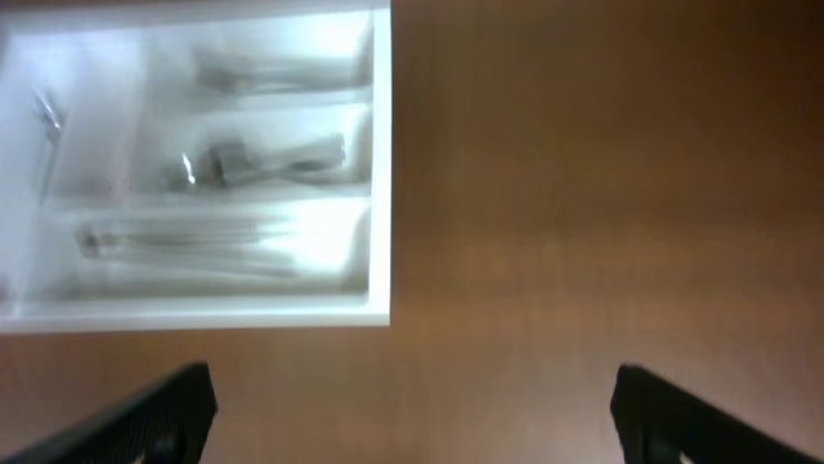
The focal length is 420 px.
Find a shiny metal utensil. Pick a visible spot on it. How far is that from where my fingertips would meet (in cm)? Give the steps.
Where the fingertips would meet: at (407, 384), depth ≈ 9.5 cm
Shiny metal utensil: at (222, 169), depth ≈ 47.6 cm
Ahead = object depth - fingertip depth = 47.6 - 9.5 = 38.1 cm
Right of the fingertips ≈ -21.2 cm
Down from the fingertips ≈ -10.4 cm
Straight-line distance = sqrt(ahead^2 + right^2 + down^2) = sqrt(38.1^2 + (-21.2)^2 + (-10.4)^2) = 44.8 cm
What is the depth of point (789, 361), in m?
0.369
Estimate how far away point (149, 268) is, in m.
0.444
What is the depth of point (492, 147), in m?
0.466
